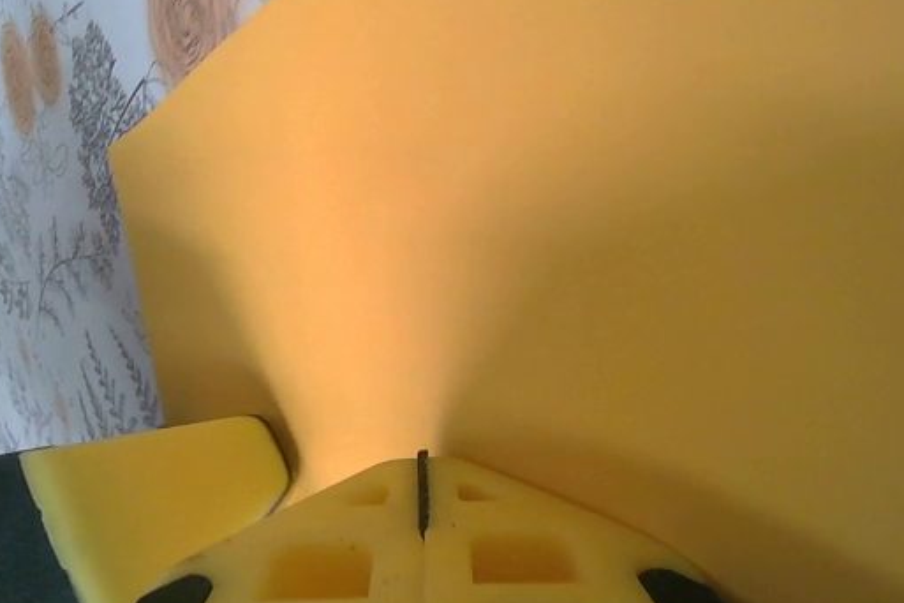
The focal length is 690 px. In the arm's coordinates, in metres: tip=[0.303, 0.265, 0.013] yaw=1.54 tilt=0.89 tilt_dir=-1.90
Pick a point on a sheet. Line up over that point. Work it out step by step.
Sheet: at (603, 161)
Spot straight below the gripper: (444, 482)
Gap right in the image ≈ 0.025 m
Gap up in the image ≈ 0.047 m
Image right, in the arm's axes = (cos(yaw), sin(yaw)) = (cos(1.54), sin(1.54)) = (0.031, 1.000)
Image up, in the arm's axes = (-sin(yaw), cos(yaw)) = (-1.000, 0.031)
Move = gap right * image right + gap up * image up = 0.025 * (0.031, 1.000) + 0.047 * (-1.000, 0.031) = (-0.046, 0.026) m
Goal = tip + move = (0.303, 0.265) + (-0.046, 0.026) = (0.257, 0.291) m
Length of the move = sqrt((-0.046)^2 + 0.026^2) = 0.053 m
Lined up before the move (within 0.02 m)? 0.053 >= 0.02, so no
